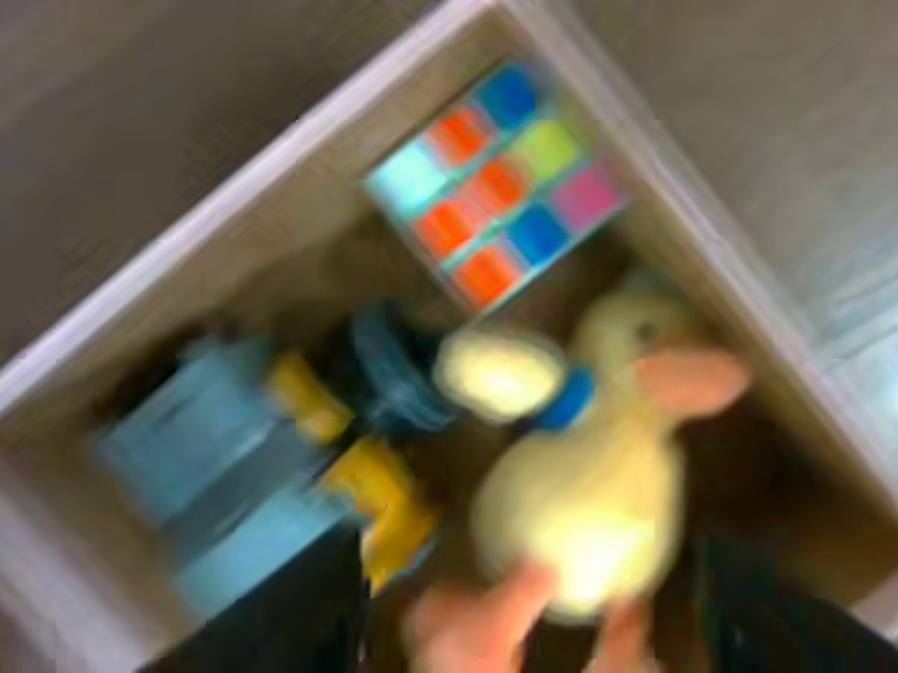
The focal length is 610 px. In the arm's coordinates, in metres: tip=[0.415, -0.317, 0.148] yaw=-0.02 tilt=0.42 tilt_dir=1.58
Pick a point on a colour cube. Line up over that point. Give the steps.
Colour cube: at (494, 178)
Going straight down, the gripper lands at: (538, 432)
Gap right in the image: about -0.014 m
Gap up in the image: about 0.078 m
Image right, in the arm's axes = (cos(yaw), sin(yaw)) = (cos(-0.02), sin(-0.02)) = (1.000, -0.020)
Image up, in the arm's axes = (-sin(yaw), cos(yaw)) = (0.020, 1.000)
Move = gap right * image right + gap up * image up = -0.014 * (1.000, -0.020) + 0.078 * (0.020, 1.000) = (-0.012, 0.078) m
Goal = tip + move = (0.415, -0.317) + (-0.012, 0.078) = (0.403, -0.239) m
Length of the move = sqrt((-0.012)^2 + 0.078^2) = 0.079 m
Lined up to begin with (within 0.02 m)? 0.079 >= 0.02, so no
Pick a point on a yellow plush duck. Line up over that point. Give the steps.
Yellow plush duck: at (590, 466)
Going straight down, the gripper lands at: (538, 432)
Gap right in the image: about 0.016 m
Gap up in the image: about -0.009 m
Image right, in the arm's axes = (cos(yaw), sin(yaw)) = (cos(-0.02), sin(-0.02)) = (1.000, -0.020)
Image up, in the arm's axes = (-sin(yaw), cos(yaw)) = (0.020, 1.000)
Move = gap right * image right + gap up * image up = 0.016 * (1.000, -0.020) + (-0.009) * (0.020, 1.000) = (0.016, -0.009) m
Goal = tip + move = (0.415, -0.317) + (0.016, -0.009) = (0.431, -0.326) m
Length of the move = sqrt(0.016^2 + (-0.009)^2) = 0.018 m
Lined up to begin with (within 0.02 m)? 0.018 < 0.02, so yes
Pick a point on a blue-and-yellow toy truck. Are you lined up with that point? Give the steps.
Blue-and-yellow toy truck: at (244, 475)
Going straight down, the gripper lands at: (538, 432)
Gap right in the image: about -0.086 m
Gap up in the image: about -0.012 m
Image right, in the arm's axes = (cos(yaw), sin(yaw)) = (cos(-0.02), sin(-0.02)) = (1.000, -0.020)
Image up, in the arm's axes = (-sin(yaw), cos(yaw)) = (0.020, 1.000)
Move = gap right * image right + gap up * image up = -0.086 * (1.000, -0.020) + (-0.012) * (0.020, 1.000) = (-0.086, -0.010) m
Goal = tip + move = (0.415, -0.317) + (-0.086, -0.010) = (0.329, -0.327) m
Length of the move = sqrt((-0.086)^2 + (-0.010)^2) = 0.087 m
Lined up (within 0.02 m)? 0.087 >= 0.02, so no
